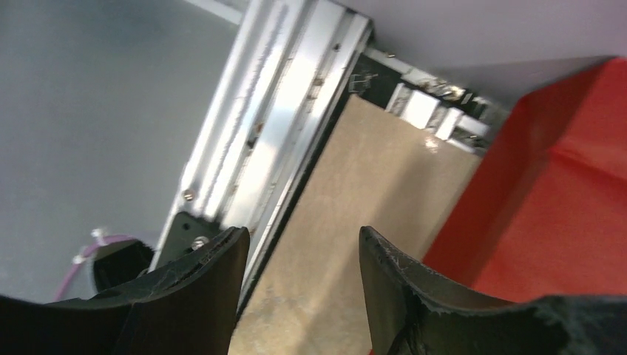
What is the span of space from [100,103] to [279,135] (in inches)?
6.73

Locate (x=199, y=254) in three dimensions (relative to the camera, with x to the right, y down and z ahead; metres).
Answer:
(-0.039, 0.024, 0.103)

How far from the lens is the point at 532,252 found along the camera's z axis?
0.137 metres

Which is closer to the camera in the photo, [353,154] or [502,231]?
[502,231]

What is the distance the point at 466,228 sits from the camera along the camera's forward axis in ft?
0.602

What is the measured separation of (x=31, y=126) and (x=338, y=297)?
327 mm

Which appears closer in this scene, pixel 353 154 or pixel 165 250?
pixel 353 154

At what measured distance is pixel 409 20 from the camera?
7.27 inches

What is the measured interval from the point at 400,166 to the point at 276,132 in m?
0.098

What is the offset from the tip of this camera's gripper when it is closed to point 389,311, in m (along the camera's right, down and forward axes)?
(0.027, 0.013, -0.059)

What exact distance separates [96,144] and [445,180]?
0.302m

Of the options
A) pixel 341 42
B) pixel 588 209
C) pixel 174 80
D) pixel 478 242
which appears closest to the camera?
pixel 588 209

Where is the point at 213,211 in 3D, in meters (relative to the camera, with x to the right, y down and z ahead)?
(-0.090, 0.027, 0.272)

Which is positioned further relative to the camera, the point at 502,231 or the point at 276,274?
the point at 276,274

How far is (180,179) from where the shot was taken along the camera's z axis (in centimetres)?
27.0

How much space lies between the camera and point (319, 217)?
25.3cm

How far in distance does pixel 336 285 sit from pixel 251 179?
4.36 inches

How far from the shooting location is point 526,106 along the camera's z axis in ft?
0.621

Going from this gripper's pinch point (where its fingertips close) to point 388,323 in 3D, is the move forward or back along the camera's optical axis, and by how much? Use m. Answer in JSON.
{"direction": "back", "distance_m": 0.057}

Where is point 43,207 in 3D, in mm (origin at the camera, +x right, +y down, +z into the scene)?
(-271, 26, 311)

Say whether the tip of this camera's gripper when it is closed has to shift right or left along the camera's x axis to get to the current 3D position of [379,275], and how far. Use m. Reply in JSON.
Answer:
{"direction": "right", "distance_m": 0.027}

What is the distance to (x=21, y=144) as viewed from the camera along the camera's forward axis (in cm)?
30.5

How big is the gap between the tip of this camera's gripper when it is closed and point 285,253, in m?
0.123

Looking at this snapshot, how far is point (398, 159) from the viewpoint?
232 millimetres

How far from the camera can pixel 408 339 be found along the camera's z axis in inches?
2.83

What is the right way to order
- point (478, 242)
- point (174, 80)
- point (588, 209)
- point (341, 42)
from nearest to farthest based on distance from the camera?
1. point (588, 209)
2. point (478, 242)
3. point (341, 42)
4. point (174, 80)

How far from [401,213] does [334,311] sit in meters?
0.099
